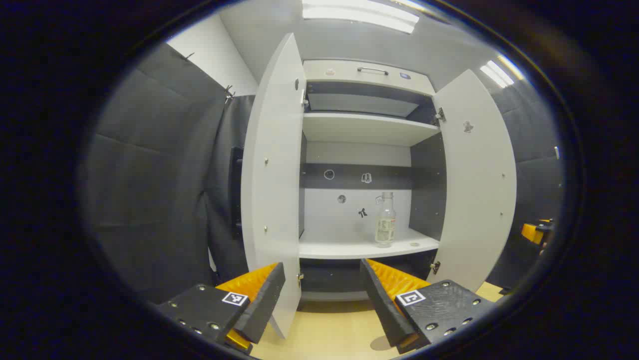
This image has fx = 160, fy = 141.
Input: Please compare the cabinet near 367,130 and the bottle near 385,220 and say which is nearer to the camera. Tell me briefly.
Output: the bottle
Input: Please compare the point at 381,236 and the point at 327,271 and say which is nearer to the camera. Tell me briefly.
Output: the point at 381,236
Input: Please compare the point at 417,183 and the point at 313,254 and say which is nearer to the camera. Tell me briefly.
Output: the point at 313,254
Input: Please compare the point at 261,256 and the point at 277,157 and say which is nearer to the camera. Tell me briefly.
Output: the point at 261,256
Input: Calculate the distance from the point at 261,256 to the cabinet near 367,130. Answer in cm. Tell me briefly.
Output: Best guess: 55.9 centimetres.
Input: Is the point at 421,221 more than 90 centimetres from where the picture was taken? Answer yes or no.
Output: no
